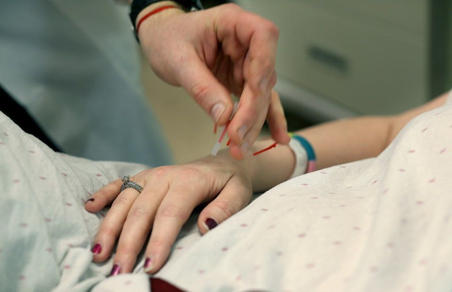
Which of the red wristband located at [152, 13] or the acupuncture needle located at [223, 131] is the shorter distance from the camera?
The acupuncture needle.
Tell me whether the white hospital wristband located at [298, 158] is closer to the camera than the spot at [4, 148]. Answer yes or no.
No.
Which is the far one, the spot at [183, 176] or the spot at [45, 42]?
The spot at [45, 42].
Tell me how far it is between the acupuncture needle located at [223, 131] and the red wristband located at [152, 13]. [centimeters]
About 18.5 cm.
